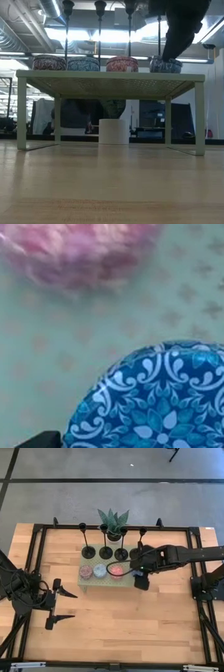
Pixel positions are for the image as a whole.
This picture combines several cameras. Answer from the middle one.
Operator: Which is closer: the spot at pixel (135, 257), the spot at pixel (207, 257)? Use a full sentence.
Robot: Comparing how far the spot at pixel (135, 257) and the spot at pixel (207, 257) are from the camera, the nearer is the spot at pixel (135, 257).
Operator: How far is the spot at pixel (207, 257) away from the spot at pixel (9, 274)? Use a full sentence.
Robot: Measured in 3D, the distance from the spot at pixel (207, 257) to the spot at pixel (9, 274) is 7.1 centimetres.
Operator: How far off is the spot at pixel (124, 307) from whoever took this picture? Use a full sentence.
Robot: From where the picture was taken, the spot at pixel (124, 307) is about 15.3 centimetres away.
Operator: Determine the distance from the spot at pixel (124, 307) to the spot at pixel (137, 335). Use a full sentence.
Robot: From the spot at pixel (124, 307) to the spot at pixel (137, 335) it is 1.1 centimetres.
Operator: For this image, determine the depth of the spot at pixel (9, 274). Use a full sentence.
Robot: The distance from the camera to the spot at pixel (9, 274) is 15.2 centimetres.
